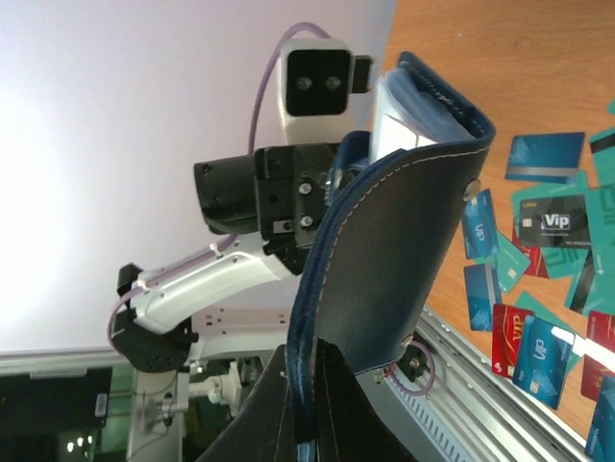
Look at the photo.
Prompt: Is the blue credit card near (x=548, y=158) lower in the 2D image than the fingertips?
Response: No.

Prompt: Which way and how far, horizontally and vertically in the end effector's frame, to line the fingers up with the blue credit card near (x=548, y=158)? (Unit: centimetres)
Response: 26.5 centimeters to the right, 3.8 centimeters down.

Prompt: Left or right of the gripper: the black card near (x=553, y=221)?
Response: Right.

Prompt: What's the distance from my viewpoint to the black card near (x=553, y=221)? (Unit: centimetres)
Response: 40.2 centimeters.

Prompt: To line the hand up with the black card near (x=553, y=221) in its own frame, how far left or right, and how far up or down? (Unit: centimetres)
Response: 26.4 centimeters to the right, 9.7 centimeters down.

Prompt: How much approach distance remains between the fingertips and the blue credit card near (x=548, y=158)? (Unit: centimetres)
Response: 33.6 centimeters.

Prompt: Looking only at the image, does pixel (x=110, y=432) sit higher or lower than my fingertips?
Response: Lower.

